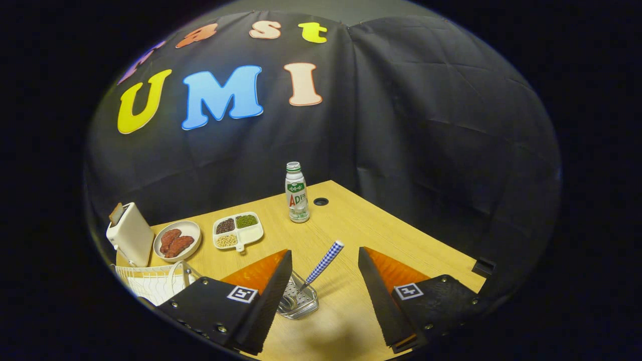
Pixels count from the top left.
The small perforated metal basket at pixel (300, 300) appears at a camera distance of 20 centimeters.
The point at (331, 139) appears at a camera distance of 79 centimeters.
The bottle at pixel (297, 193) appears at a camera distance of 41 centimeters.
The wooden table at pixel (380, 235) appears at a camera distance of 39 centimeters.
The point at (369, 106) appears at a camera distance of 71 centimeters.
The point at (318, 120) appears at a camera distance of 72 centimeters.
